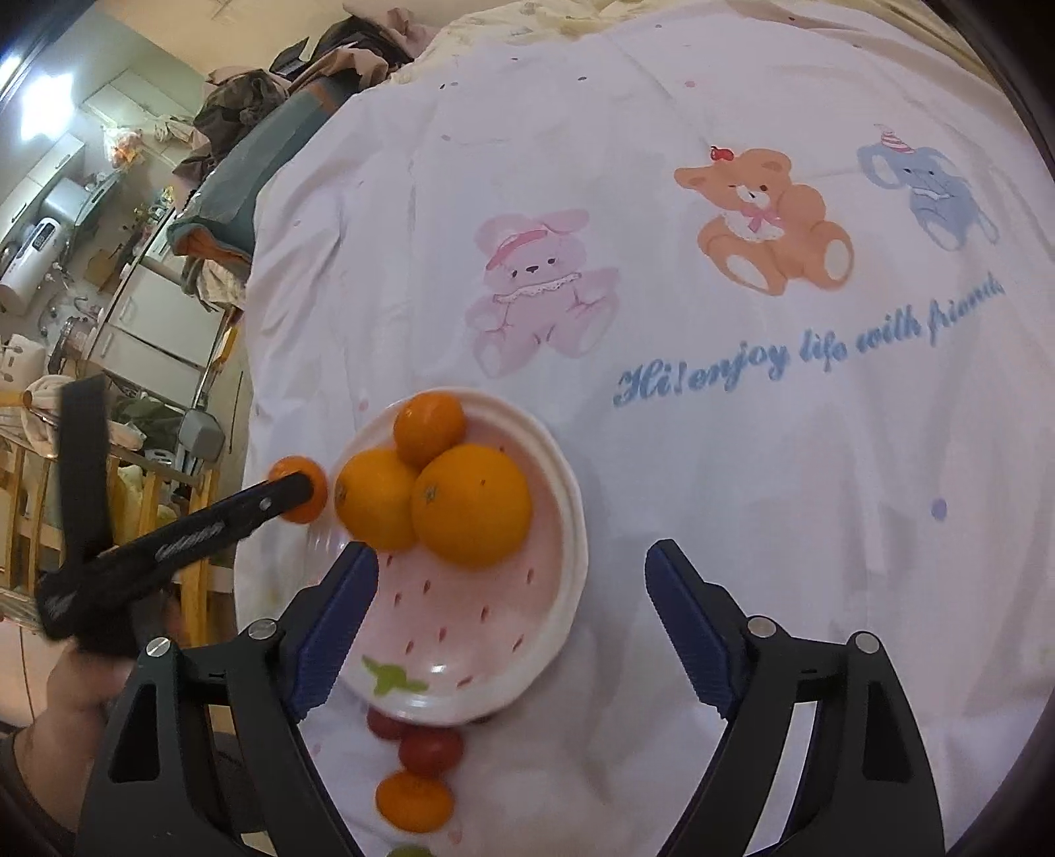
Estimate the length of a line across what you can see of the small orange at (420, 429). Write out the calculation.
Real span ≈ 4.4 cm
Opposite edges: (396, 447), (459, 403)
Span in the image = sqrt((459 - 396)^2 + (447 - 403)^2) = 77 px
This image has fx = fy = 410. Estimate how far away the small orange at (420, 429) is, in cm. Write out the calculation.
Distance from the camera = focal length * real span / span in the image = 410 * 4.4 / 77 = 23.4 cm
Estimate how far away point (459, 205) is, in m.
0.325
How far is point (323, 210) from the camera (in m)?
0.422
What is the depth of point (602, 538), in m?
0.190
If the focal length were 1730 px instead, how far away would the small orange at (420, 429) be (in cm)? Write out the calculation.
Distance from the camera = focal length * real span / span in the image = 1730 * 4.4 / 77 = 98.9 cm
